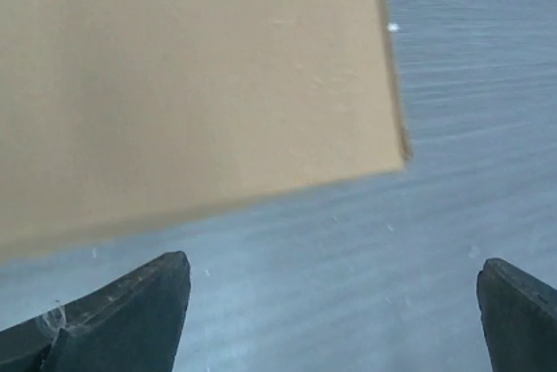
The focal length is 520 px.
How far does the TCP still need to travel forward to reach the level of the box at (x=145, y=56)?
132 mm
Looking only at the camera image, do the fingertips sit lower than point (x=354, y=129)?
Yes
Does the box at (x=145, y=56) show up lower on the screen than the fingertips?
No
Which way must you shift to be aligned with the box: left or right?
Left
